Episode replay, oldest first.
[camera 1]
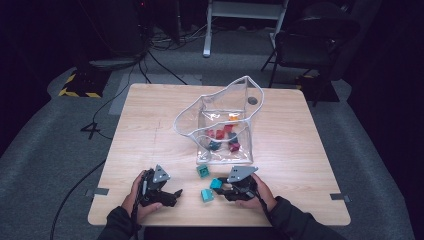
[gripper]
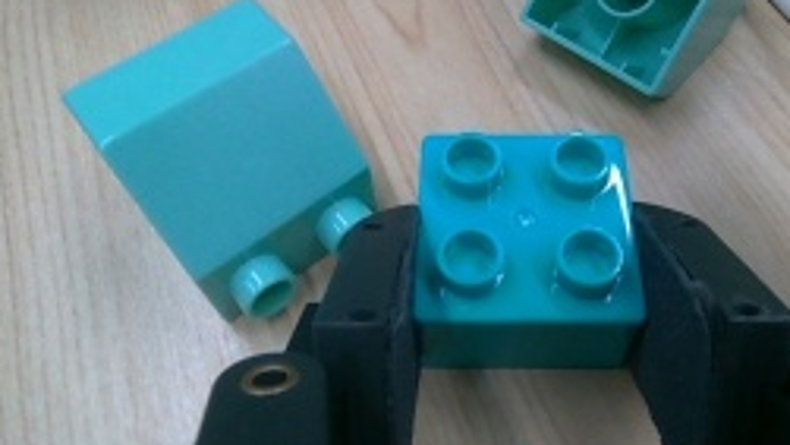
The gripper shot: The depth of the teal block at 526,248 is 0.088 m.
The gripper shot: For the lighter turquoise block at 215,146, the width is 0.031 m.
